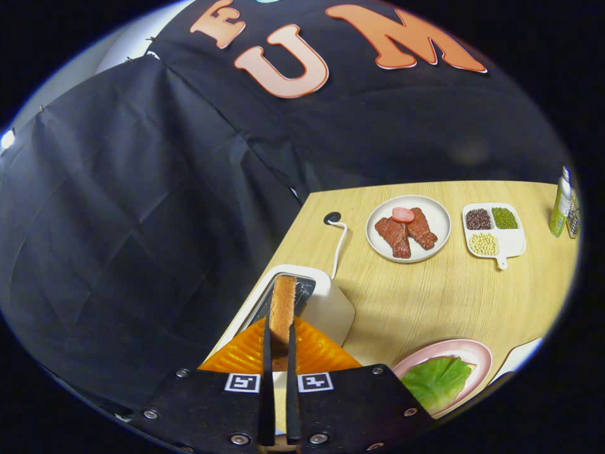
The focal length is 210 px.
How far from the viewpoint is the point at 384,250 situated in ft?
1.440

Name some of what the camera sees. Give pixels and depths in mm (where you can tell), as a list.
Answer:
- pink plate (470, 350)
- tall green bottle (561, 204)
- brown toast slice (282, 306): 130 mm

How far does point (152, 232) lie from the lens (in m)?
0.633

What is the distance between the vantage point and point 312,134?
0.766 meters

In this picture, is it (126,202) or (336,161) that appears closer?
(126,202)

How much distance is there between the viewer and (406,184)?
1.914 feet

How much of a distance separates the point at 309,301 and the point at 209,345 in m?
0.866

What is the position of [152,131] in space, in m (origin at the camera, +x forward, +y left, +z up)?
(0.625, 0.631, 0.492)

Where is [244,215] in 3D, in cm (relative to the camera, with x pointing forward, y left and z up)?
(97.7, 27.9, 6.3)

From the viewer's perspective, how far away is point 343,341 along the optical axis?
0.322 m

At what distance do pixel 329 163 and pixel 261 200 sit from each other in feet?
1.284

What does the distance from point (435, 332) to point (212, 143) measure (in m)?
1.078

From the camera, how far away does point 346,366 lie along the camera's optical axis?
2.90 inches

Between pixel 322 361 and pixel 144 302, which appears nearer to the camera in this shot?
pixel 322 361

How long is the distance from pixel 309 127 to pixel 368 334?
80.3 cm

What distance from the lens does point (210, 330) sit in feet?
2.563

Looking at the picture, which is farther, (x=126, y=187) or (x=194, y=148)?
(x=194, y=148)

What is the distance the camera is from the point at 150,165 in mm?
632
